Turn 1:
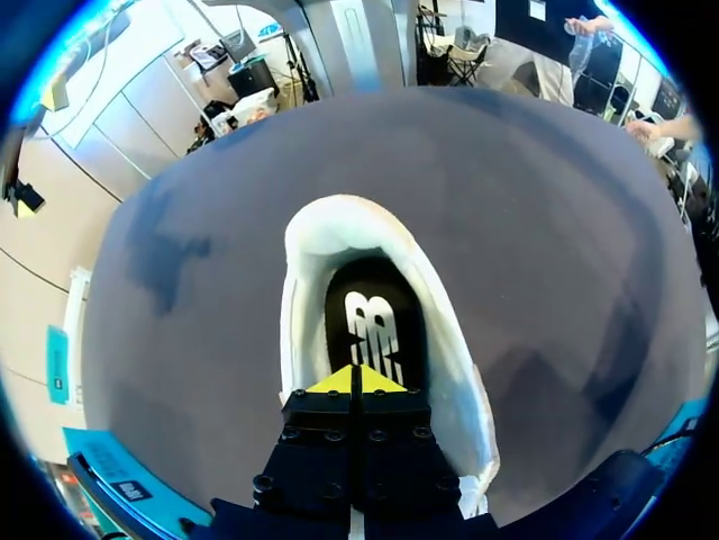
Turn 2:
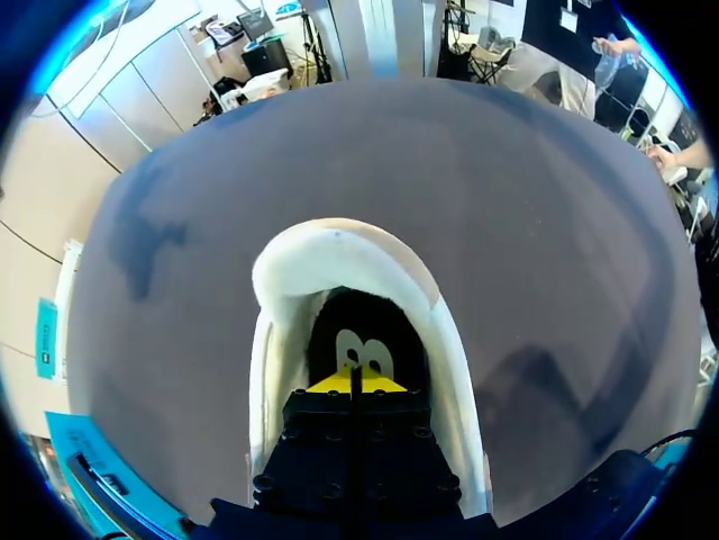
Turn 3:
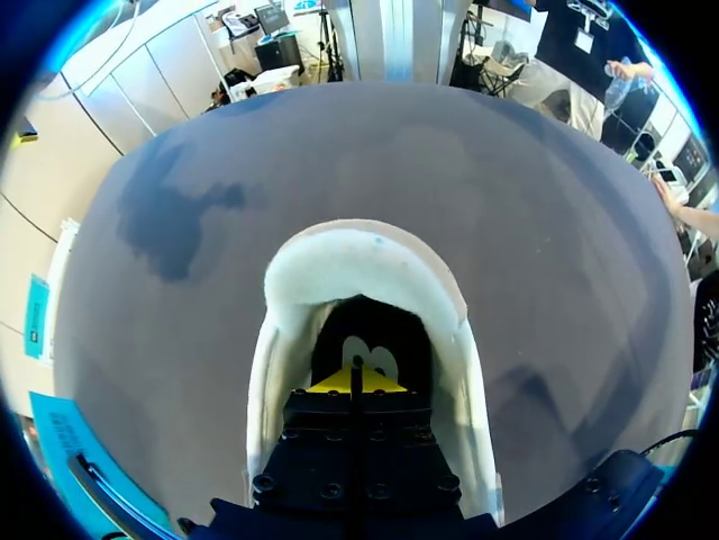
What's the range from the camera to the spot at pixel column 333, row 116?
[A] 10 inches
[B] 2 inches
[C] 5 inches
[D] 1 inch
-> A
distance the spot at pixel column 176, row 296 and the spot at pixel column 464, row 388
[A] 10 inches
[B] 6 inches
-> A
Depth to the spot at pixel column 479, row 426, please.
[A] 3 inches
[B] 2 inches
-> B
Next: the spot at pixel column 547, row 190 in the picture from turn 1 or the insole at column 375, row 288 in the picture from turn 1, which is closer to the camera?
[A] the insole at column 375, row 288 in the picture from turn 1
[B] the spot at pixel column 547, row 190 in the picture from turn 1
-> A
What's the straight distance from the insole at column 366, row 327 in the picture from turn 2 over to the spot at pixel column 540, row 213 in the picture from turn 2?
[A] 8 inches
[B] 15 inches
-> A
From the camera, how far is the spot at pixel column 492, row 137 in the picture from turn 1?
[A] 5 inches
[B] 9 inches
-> B
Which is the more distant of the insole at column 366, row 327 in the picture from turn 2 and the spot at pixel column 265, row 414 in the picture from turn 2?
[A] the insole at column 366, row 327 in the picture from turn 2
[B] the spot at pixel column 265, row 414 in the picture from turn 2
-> A
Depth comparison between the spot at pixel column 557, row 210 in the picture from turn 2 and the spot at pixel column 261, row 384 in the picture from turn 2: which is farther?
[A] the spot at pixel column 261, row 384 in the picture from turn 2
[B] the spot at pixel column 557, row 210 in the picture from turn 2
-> B
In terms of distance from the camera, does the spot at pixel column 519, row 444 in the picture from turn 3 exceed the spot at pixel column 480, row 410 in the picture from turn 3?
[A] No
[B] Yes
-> B
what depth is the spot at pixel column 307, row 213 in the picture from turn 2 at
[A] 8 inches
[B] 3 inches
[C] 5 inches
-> A
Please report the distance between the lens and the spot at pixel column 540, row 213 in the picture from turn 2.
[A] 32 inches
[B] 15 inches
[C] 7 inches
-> C
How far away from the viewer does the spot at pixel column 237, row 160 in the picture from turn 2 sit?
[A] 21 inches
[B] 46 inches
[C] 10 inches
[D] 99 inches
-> C
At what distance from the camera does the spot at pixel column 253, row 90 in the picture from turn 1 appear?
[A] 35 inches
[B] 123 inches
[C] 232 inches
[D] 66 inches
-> D
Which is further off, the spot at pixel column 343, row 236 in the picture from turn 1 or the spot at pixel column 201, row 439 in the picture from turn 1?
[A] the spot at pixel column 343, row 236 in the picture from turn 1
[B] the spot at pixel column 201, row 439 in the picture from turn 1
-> B
